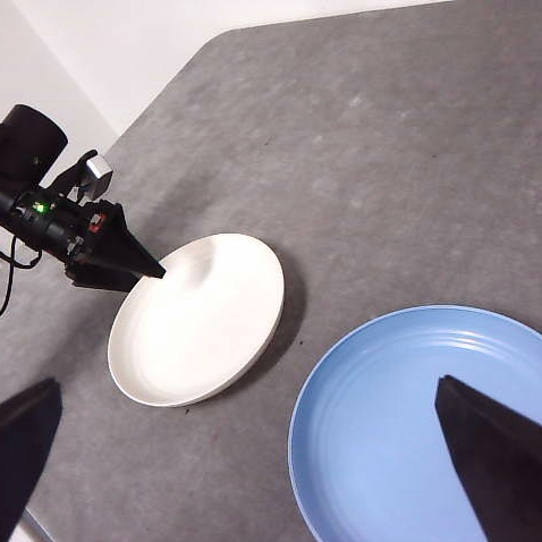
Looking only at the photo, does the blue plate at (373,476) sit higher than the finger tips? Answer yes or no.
No.
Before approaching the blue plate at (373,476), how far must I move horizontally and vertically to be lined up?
8.5 cm right, 18.7 cm down.
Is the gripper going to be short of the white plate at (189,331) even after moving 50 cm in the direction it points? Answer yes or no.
No.
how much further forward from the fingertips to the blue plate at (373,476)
Approx. 17.3 cm.
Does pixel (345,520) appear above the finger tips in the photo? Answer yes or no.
No.
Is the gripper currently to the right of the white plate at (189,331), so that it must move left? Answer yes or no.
Yes.
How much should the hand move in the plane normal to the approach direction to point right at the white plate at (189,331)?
5.9 cm left, 17.0 cm down.
